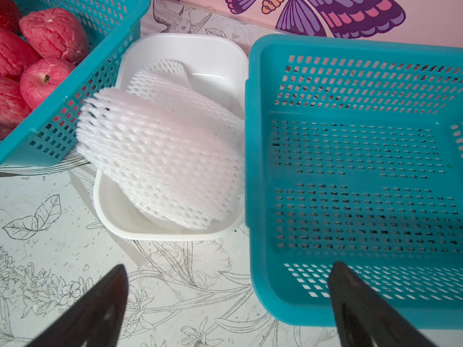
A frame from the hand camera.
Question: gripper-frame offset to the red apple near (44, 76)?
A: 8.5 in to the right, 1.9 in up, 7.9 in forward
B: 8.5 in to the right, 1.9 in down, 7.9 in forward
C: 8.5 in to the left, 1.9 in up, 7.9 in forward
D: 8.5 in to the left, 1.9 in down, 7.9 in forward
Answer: C

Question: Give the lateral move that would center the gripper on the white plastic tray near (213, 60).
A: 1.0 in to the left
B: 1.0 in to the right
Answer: A

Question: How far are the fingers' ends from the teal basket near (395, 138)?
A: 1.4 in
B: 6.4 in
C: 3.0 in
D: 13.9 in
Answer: D

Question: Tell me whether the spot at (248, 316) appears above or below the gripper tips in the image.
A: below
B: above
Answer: A

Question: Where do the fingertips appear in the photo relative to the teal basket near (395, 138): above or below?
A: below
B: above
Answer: A

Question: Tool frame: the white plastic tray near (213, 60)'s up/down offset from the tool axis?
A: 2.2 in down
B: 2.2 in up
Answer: B

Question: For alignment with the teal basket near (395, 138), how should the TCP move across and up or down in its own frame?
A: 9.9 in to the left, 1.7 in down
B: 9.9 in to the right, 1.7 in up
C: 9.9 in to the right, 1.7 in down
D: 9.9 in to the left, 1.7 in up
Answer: C

